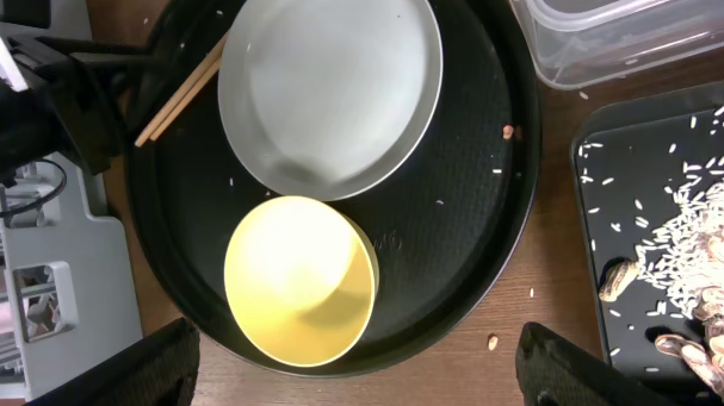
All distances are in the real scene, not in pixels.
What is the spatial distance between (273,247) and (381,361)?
119 millimetres

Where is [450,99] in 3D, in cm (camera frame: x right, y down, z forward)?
(6.2, -7.4, 27.4)

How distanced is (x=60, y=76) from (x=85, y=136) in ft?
0.122

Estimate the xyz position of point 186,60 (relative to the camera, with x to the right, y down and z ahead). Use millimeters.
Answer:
(-166, -136, 361)

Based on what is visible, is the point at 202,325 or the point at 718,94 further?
the point at 202,325

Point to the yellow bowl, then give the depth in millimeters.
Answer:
[299, 282], 312 millimeters

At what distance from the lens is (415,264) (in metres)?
0.287

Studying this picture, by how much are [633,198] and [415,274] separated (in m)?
0.147

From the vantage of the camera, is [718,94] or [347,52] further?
[347,52]

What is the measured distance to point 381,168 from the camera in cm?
28.8

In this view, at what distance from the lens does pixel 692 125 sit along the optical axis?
225mm

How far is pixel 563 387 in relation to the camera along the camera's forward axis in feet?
0.246

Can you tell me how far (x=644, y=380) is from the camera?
23.9 cm

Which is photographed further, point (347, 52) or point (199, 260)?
point (199, 260)

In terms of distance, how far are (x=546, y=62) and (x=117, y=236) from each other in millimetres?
415

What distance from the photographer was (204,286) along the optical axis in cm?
35.9

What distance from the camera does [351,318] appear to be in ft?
0.921

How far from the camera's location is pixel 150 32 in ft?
1.248
